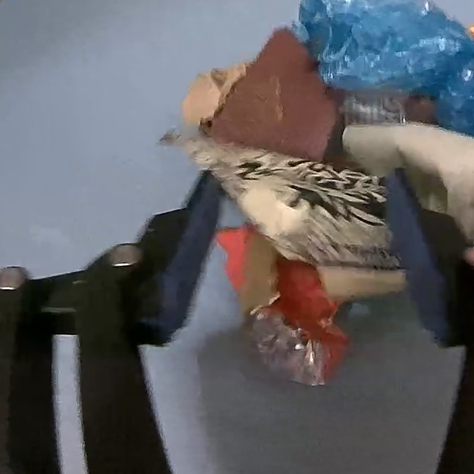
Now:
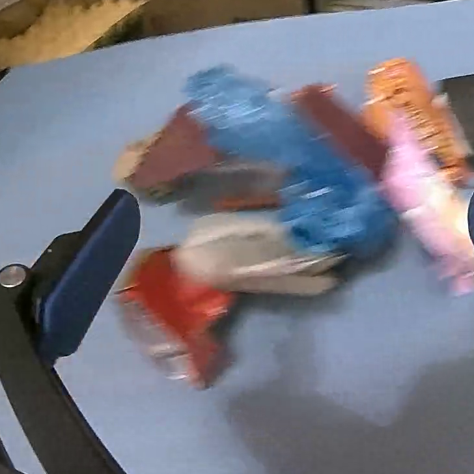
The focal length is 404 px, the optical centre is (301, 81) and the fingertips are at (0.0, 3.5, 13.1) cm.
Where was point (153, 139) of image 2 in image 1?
[239, 71]
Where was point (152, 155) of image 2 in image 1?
[237, 93]
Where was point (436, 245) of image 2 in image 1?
out of view
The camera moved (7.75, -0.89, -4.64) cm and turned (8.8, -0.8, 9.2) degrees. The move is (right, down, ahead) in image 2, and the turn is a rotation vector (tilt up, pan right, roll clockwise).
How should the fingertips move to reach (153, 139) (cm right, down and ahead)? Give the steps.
Match in image 1: (239, 71)
Lens distortion: too large to triangulate
Estimated depth ≈ 26.7 cm
Right of the camera ≈ -10.4 cm
Down from the camera ≈ 4.0 cm
Offset = (right, down, depth) - fingertips = (-10.4, 4.0, 26.7) - (0.0, 3.5, 13.1) = (-10.4, 0.5, 13.6) cm
Is that point where the fingertips would close? no
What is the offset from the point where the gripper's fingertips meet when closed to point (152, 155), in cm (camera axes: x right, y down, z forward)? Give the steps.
Match in image 1: (237, 93)
Lens distortion: too large to triangulate
Estimated depth ≈ 24.7 cm
Right of the camera ≈ -9.7 cm
Down from the camera ≈ 4.8 cm
Offset = (right, down, depth) - fingertips = (-9.7, 4.8, 24.7) - (0.0, 3.5, 13.1) = (-9.7, 1.3, 11.6) cm
Is that point where the fingertips would close? no
